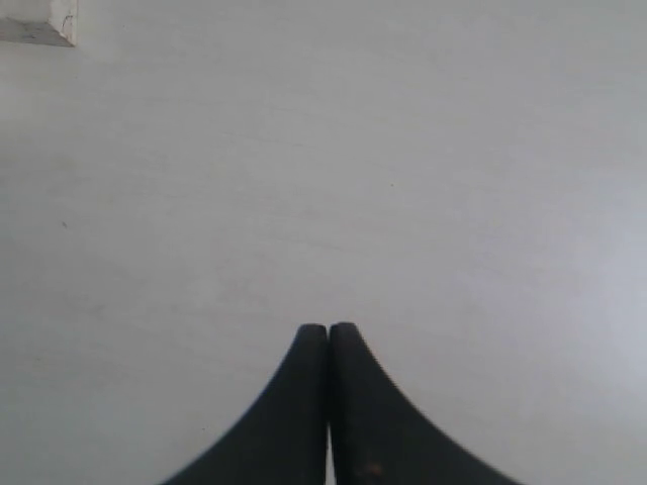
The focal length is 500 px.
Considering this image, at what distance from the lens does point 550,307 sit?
341 millimetres

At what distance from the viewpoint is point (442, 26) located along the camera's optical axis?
319mm

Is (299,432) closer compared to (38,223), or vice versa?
(299,432)

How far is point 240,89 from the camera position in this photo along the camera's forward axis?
11.86 inches

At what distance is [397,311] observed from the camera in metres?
0.325

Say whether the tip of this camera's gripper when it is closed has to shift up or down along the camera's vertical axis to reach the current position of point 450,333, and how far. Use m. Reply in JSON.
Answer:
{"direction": "down", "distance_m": 0.040}

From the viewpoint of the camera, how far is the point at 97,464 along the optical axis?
30.2 centimetres

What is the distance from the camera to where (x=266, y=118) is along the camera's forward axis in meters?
0.305

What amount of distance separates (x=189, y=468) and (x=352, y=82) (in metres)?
0.277

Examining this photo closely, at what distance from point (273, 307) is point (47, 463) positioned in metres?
0.161

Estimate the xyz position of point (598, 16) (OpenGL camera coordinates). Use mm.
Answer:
(185, 138, -335)

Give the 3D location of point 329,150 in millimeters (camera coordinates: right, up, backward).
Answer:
(5, 46, -312)

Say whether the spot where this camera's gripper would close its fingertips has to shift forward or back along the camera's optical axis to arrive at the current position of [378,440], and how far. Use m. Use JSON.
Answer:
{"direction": "back", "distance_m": 0.049}

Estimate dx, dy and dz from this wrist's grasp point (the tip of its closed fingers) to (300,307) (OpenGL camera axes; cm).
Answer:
(-1.5, -2.0, -19.5)

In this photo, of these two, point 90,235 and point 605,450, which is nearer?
point 90,235

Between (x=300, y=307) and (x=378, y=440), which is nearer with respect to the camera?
(x=378, y=440)

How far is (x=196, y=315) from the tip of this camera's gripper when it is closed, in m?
0.202

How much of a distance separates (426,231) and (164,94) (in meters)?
0.183

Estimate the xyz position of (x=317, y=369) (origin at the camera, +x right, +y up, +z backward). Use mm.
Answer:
(-1, -28, -94)

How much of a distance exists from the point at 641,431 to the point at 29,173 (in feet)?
1.441

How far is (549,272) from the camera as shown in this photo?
340 mm

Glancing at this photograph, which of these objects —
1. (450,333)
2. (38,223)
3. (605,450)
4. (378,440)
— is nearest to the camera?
(378,440)

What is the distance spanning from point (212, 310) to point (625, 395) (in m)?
0.293

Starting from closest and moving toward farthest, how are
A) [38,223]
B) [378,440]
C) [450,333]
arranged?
[378,440] → [38,223] → [450,333]

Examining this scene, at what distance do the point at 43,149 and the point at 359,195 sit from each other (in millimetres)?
186

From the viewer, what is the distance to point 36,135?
0.938 ft

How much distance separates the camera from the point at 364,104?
0.313 m
